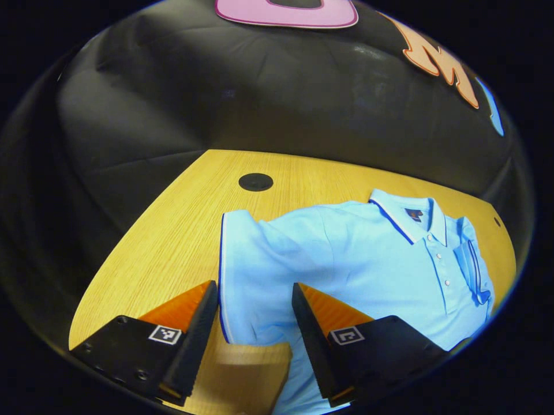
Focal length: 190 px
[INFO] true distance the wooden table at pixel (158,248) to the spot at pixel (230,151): 29.0 centimetres
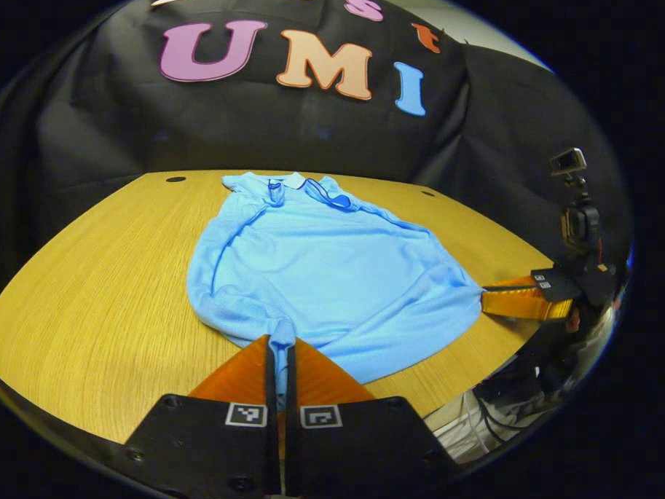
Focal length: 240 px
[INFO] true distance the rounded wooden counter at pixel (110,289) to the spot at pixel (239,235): 16.7 centimetres
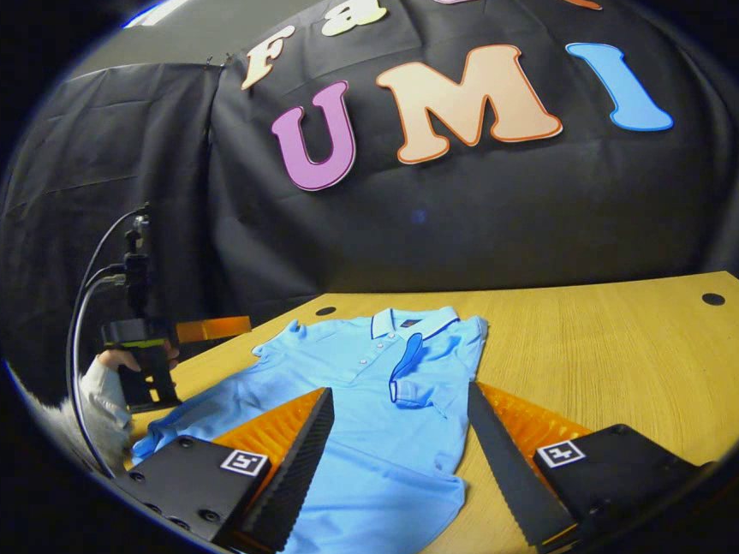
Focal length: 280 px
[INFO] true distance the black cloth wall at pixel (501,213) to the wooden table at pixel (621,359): 40.2 centimetres
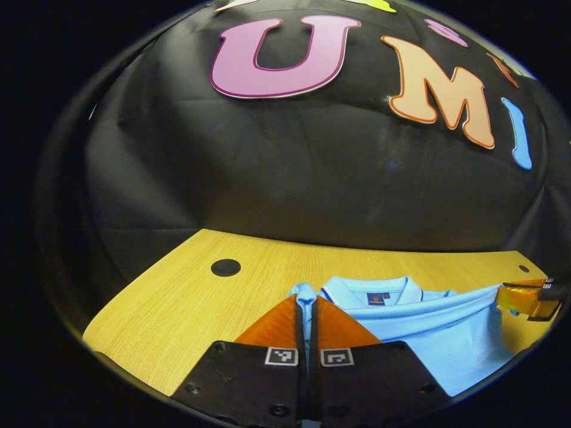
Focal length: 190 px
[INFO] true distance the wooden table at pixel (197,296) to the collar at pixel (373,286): 26.4 centimetres
